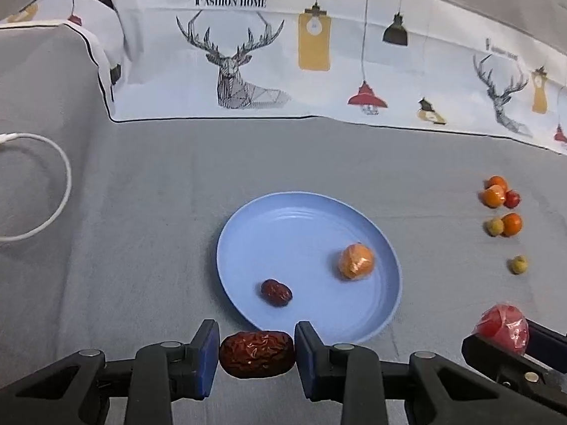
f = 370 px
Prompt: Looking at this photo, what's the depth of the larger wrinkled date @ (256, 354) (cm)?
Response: 13.6 centimetres

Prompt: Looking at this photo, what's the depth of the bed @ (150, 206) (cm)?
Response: 42.9 centimetres

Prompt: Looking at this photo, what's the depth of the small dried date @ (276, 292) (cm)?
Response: 35.7 centimetres

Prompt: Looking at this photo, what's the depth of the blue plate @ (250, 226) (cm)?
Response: 41.3 centimetres

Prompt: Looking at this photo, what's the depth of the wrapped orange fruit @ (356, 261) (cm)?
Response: 37.6 centimetres

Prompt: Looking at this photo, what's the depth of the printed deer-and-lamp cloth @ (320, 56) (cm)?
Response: 61.2 centimetres

